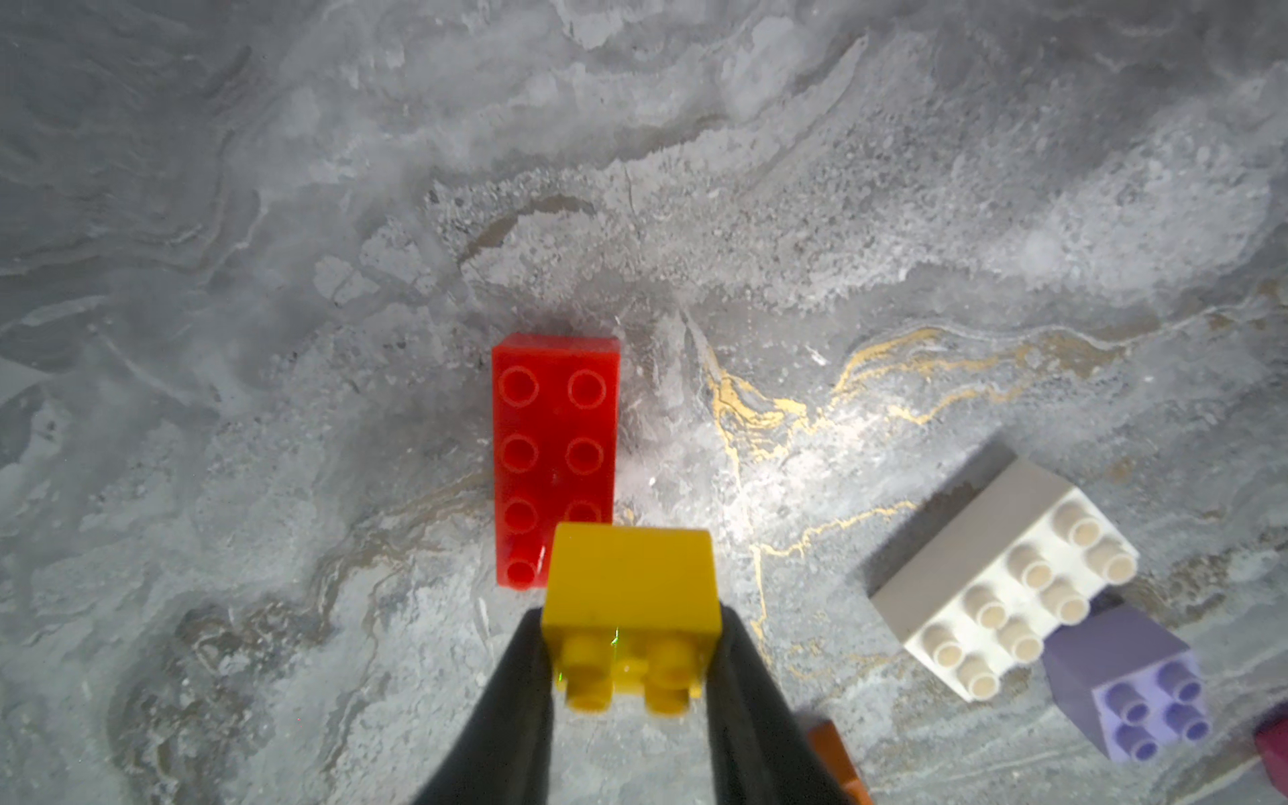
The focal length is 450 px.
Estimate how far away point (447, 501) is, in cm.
13.8
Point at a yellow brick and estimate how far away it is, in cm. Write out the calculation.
Location: (632, 602)
Edge pixels: (543, 615), (720, 625)
Span in pixels = √((720 − 543)² + (625 − 615)²) = 177 px
Physical span ≈ 3.2 cm
Depth = focal length × physical span ÷ span in pixels = 450 × 3.2 ÷ 177 = 8.1 cm
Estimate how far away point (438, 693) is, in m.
0.155
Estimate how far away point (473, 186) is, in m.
0.117
